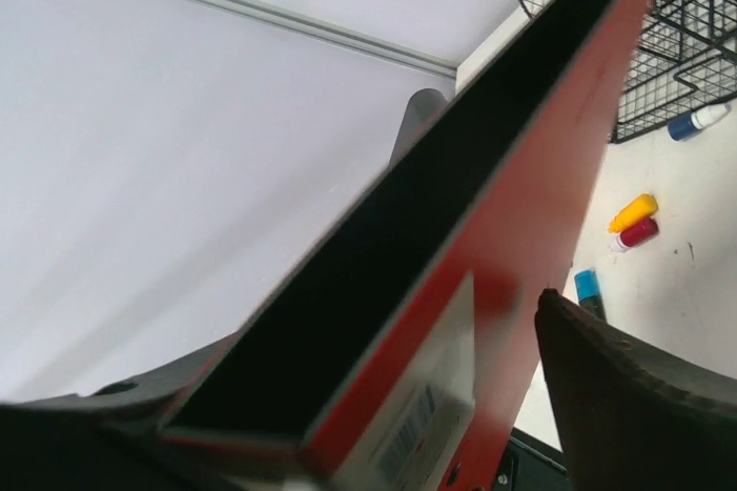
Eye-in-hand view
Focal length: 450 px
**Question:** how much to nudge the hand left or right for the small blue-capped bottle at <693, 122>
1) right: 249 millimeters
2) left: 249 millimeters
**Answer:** 1)

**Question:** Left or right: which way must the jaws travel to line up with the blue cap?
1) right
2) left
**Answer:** 1)

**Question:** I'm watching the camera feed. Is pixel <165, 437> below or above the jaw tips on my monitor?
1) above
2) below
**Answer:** 2)

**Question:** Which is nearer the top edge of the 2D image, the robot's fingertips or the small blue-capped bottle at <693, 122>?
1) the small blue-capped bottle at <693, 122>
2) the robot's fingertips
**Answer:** 1)

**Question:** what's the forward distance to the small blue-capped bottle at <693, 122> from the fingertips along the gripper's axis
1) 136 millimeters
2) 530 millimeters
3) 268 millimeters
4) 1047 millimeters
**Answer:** 3)

